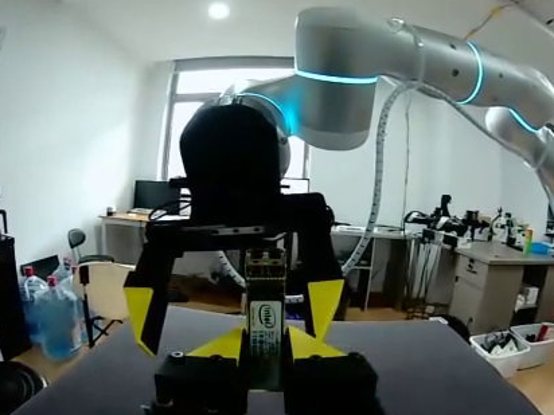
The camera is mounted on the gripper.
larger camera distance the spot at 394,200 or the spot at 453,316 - the spot at 394,200
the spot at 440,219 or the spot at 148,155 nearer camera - the spot at 440,219
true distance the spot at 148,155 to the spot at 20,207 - 1.82 metres
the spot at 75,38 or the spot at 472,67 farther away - the spot at 75,38
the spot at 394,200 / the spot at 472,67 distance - 2.71 metres
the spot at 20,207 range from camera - 1.44 metres
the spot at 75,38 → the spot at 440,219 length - 3.33 metres
